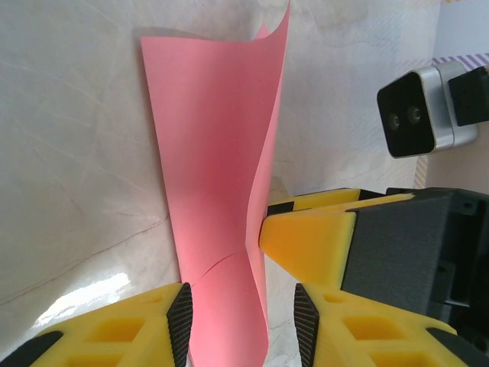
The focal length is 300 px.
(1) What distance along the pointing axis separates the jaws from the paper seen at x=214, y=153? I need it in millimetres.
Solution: 50 millimetres
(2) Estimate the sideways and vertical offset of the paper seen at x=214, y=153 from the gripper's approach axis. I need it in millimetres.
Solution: 11 millimetres left; 29 millimetres up
